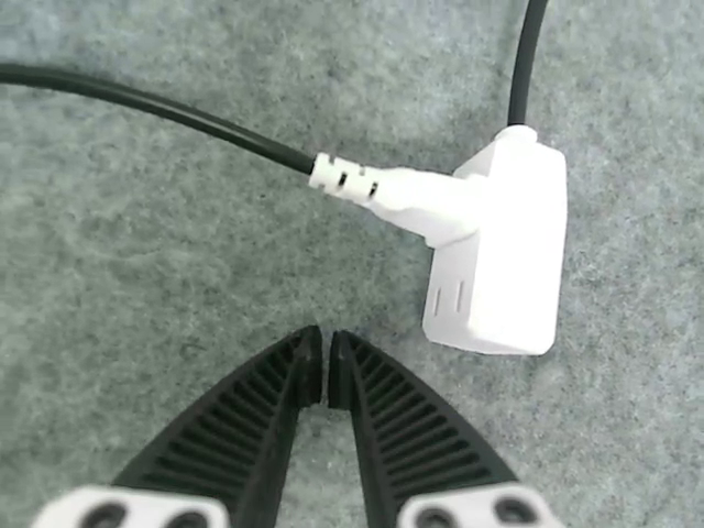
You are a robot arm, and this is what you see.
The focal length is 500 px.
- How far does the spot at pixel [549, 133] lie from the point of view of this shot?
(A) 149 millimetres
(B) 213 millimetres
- (A)
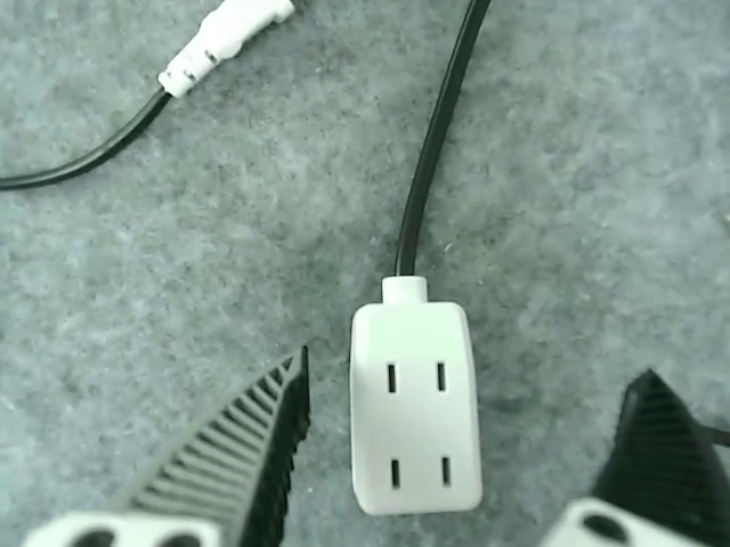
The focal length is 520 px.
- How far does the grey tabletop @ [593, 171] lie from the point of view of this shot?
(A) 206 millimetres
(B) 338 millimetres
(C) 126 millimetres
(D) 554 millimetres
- (C)
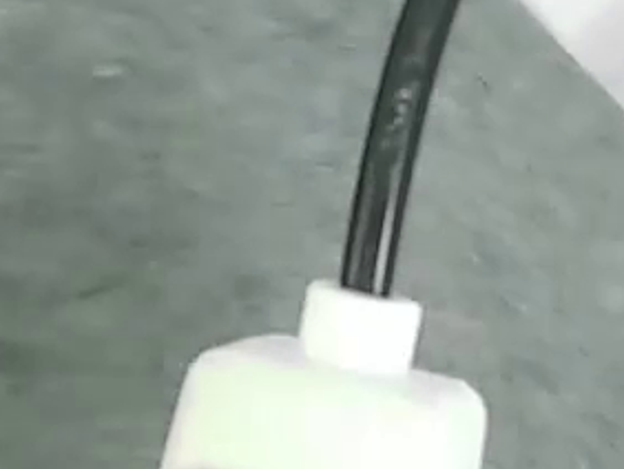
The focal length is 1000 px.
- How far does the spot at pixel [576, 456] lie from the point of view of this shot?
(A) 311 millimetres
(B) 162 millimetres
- (A)
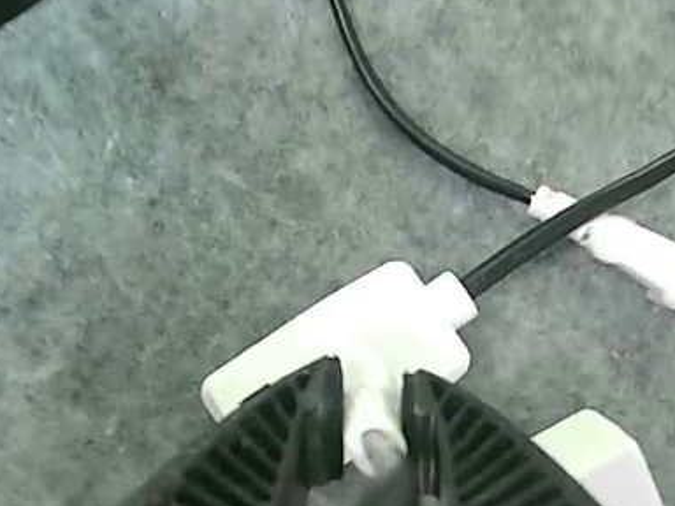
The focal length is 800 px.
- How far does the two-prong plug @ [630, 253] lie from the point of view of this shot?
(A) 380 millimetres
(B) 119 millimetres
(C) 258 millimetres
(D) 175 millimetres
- (D)
